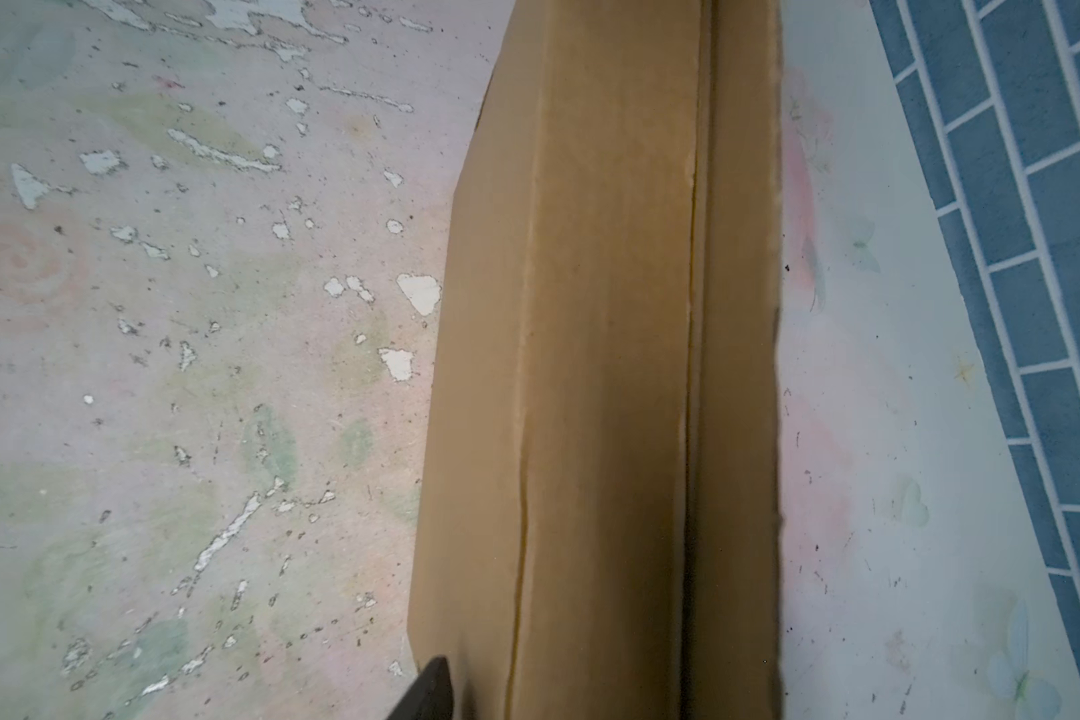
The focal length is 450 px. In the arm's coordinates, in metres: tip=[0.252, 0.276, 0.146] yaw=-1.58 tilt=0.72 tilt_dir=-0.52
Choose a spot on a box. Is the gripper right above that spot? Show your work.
Box: pixel (653, 177)
Where the gripper would land: (453, 575)
Gap right in the image ≈ 0.007 m
Gap up in the image ≈ 0.090 m
Image right, in the arm's axes = (cos(yaw), sin(yaw)) = (cos(-1.58), sin(-1.58)) = (-0.009, -1.000)
Image up, in the arm's axes = (-sin(yaw), cos(yaw)) = (1.000, -0.009)
Move = gap right * image right + gap up * image up = 0.007 * (-0.009, -1.000) + 0.090 * (1.000, -0.009) = (0.090, -0.008) m
Target = tip + move = (0.252, 0.276) + (0.090, -0.008) = (0.342, 0.268) m
Length of the move = sqrt(0.090^2 + (-0.008)^2) = 0.090 m
Lined up (within 0.02 m)? 0.090 >= 0.02, so no
